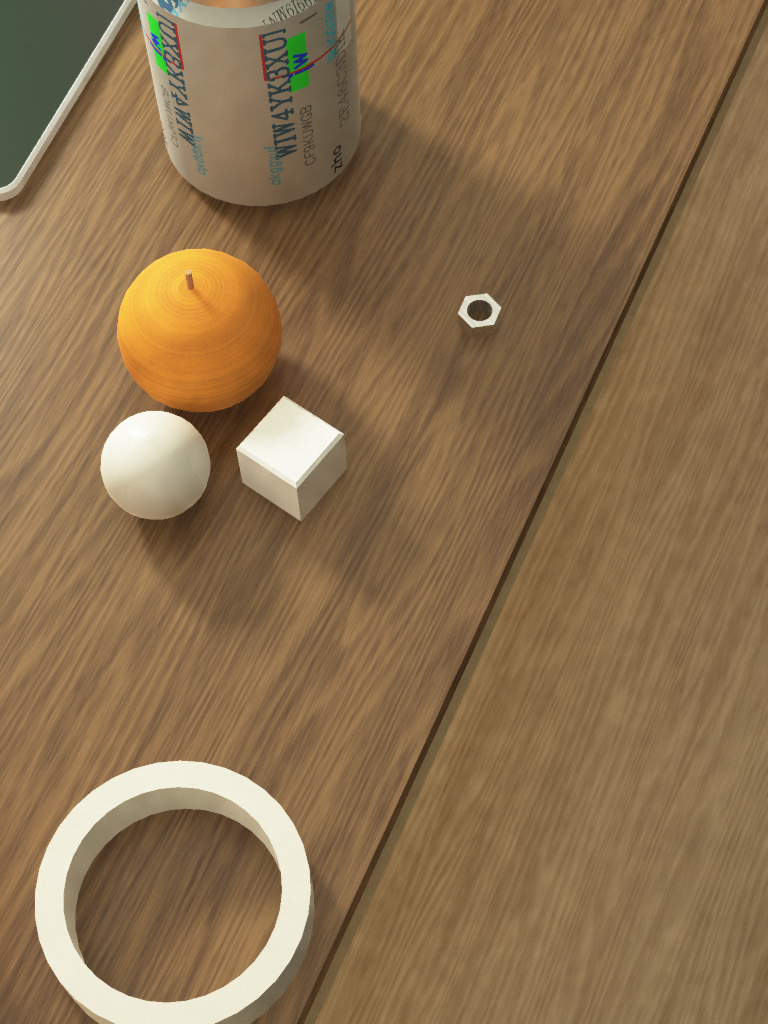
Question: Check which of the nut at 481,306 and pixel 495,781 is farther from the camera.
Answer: Pixel 495,781.

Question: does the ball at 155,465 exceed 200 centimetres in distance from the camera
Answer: No.

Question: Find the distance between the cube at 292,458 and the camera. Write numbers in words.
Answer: Sixty-nine centimetres.

